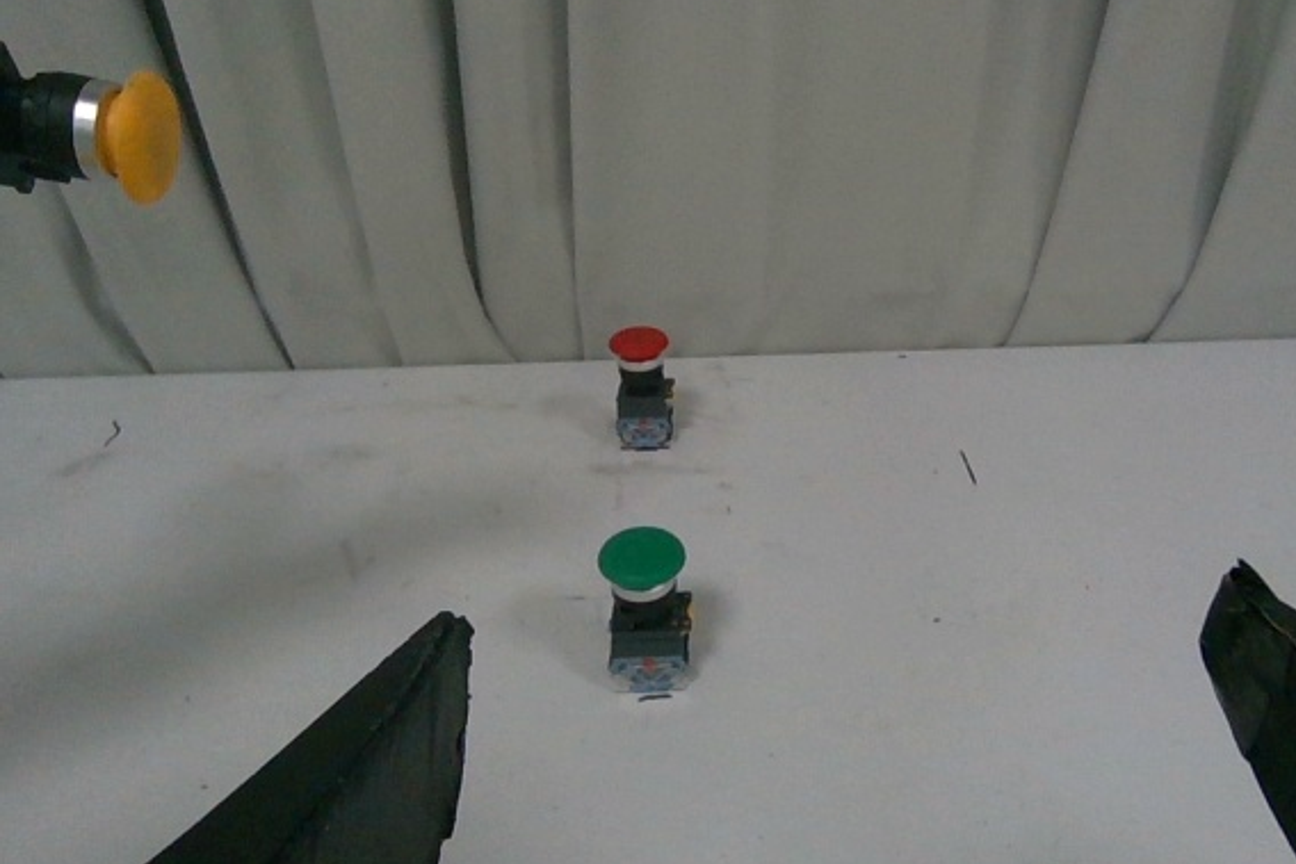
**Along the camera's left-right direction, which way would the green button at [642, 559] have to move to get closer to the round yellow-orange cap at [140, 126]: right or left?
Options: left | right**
left

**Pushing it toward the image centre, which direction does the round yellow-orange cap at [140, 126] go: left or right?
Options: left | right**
right

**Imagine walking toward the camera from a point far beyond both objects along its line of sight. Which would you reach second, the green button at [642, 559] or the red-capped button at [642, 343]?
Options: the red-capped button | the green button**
the green button

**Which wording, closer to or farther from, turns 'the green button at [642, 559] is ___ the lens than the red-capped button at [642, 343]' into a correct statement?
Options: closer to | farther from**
closer to

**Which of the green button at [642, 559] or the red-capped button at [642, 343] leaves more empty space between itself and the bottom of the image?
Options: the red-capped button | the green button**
the red-capped button

